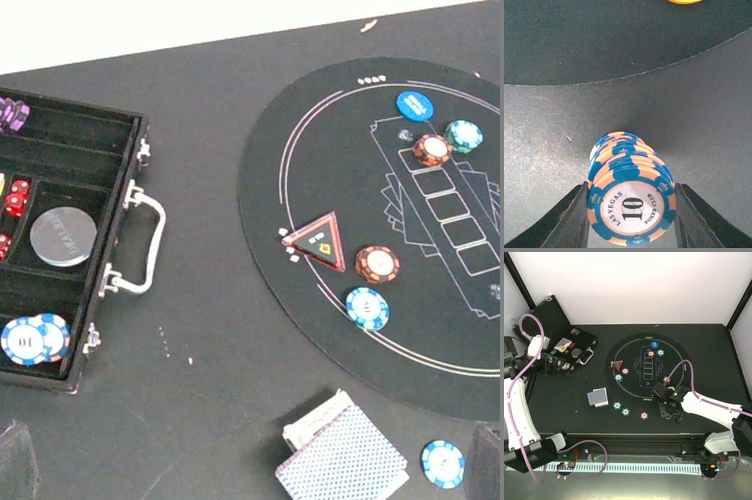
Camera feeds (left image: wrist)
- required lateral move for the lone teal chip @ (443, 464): right
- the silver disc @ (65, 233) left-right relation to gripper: left
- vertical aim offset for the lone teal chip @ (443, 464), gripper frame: down 247 millimeters
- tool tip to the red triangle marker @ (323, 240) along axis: 399 millimeters
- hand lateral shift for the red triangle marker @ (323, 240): right 73 millimeters
